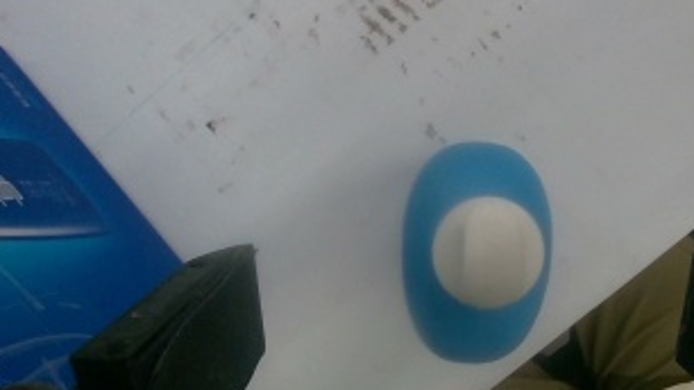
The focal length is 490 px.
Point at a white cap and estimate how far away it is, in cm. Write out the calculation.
Pixel: (488, 241)
Edge pixels: (434, 252), (543, 252)
Size in the image = 543 - 434 = 109 px
Real size ≈ 3.1 cm
Distance from the camera = focal length · real size / size in the image = 490 · 3.1 / 109 = 13.9 cm
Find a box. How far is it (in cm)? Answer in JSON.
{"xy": [53, 252], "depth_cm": 23.5}
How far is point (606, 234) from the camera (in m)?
0.333
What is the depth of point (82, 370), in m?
0.060
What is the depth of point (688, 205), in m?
0.330
